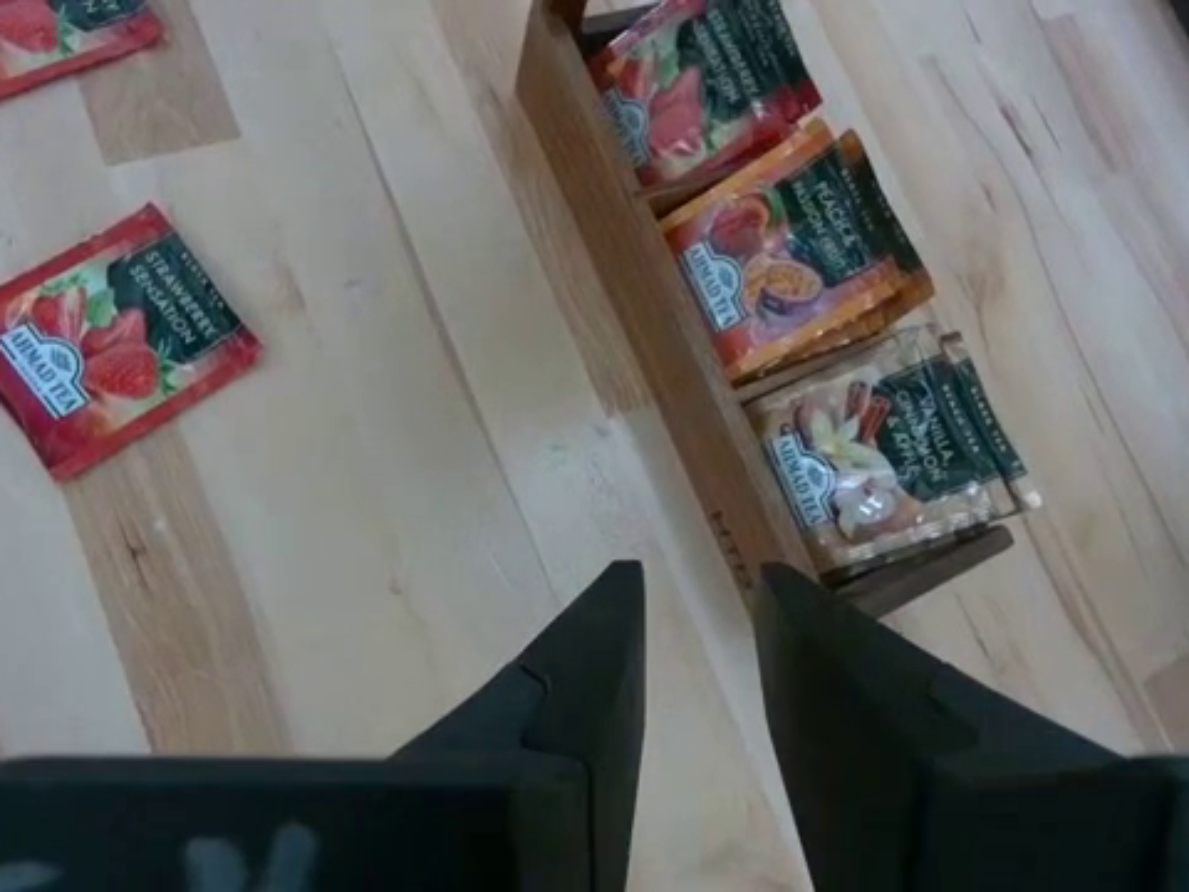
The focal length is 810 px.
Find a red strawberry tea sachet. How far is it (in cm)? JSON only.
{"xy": [102, 343], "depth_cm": 26.0}
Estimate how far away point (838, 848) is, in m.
0.08
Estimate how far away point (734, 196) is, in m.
0.28
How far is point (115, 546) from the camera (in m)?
0.25
